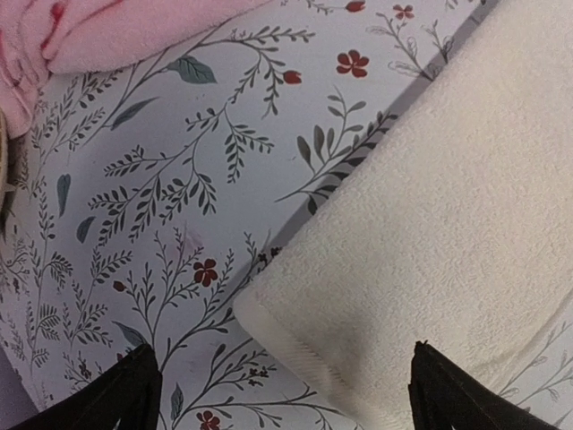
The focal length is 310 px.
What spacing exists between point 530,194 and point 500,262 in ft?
0.12

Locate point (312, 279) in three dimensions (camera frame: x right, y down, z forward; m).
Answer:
(0.013, 0.031, 0.135)

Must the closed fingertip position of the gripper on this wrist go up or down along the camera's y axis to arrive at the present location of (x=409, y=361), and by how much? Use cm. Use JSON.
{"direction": "down", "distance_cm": 1.8}

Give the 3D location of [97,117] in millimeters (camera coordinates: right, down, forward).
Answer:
(-130, -64, 179)

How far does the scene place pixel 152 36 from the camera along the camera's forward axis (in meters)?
0.16

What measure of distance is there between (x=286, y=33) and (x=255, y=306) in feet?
0.47

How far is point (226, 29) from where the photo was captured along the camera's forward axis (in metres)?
0.16

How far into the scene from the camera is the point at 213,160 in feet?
0.50

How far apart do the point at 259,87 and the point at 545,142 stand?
0.492 ft

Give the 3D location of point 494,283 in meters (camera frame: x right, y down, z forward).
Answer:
(0.096, 0.033, 0.114)

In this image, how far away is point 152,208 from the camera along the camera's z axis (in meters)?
0.16

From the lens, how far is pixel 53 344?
7.15 inches

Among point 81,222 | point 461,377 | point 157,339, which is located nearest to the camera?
point 461,377

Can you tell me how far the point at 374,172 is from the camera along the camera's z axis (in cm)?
12.5

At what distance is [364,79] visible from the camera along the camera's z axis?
0.444ft

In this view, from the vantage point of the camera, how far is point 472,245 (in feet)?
0.39

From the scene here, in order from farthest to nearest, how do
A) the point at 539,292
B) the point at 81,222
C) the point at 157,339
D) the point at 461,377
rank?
the point at 81,222
the point at 157,339
the point at 539,292
the point at 461,377

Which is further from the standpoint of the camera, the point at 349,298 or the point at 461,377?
the point at 349,298

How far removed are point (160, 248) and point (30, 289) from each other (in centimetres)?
15.8

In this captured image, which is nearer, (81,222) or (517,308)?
(517,308)

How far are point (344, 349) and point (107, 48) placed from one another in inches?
8.77

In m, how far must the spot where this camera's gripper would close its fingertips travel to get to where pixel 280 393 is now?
0.06

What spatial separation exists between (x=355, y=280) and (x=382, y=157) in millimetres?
55

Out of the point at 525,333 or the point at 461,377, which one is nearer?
the point at 461,377

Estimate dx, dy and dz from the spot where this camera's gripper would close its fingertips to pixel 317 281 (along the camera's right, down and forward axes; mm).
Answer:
(15, -20, 41)

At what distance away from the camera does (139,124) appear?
0.17 m

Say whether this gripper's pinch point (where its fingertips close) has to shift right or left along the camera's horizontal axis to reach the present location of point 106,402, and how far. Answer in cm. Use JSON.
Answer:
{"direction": "left", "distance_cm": 4.6}
